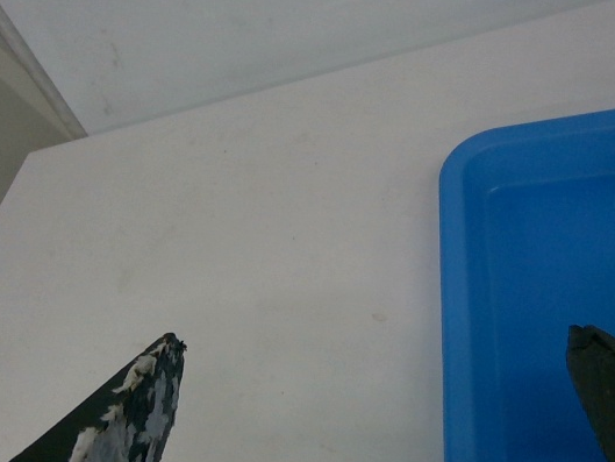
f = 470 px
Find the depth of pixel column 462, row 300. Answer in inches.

~8.7in.

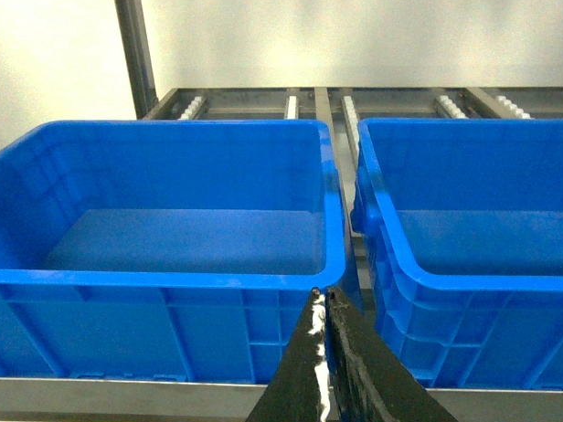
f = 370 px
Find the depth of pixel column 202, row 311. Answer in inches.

~11.6in.

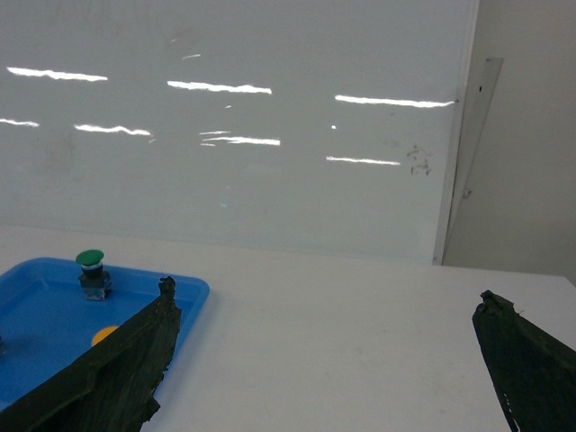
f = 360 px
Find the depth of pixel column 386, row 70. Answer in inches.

~27.2in.

